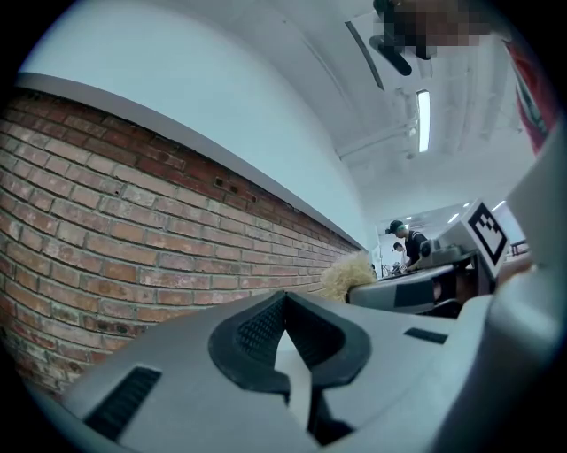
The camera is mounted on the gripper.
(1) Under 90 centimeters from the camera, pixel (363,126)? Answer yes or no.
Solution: no
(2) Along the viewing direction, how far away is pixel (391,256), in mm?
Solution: 3189 millimeters
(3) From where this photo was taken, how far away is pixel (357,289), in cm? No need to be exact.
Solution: 10 centimeters
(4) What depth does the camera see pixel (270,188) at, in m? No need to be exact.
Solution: 0.68 meters
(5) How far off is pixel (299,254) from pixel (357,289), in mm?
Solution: 803 millimeters
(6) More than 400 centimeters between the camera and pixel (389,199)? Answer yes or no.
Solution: no
